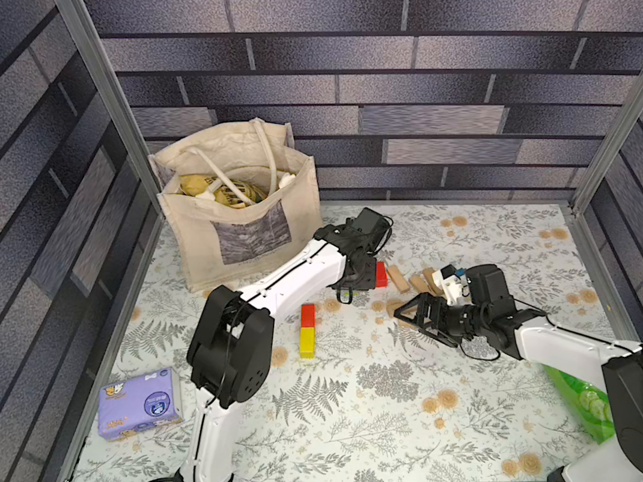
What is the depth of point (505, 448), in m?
0.83
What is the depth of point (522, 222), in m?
1.19
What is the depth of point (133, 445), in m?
0.83
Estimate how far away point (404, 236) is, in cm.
116.7
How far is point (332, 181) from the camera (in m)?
1.23
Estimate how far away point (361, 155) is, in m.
1.16
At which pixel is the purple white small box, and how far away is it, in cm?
(151, 399), 82.6 cm
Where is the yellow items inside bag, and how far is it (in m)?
(189, 185), 0.923 m
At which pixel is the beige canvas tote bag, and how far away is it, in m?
(235, 193), 0.910 m
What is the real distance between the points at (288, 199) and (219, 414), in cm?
48.4
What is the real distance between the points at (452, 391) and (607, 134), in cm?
75.0
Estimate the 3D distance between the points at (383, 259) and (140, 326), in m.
0.59
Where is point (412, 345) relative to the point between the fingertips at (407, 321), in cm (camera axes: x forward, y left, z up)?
6.3, -2.0, -6.4
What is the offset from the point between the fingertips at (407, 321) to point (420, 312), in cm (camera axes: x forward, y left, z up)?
-9.6, -1.3, 3.4
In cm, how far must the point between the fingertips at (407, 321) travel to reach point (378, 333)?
11.2
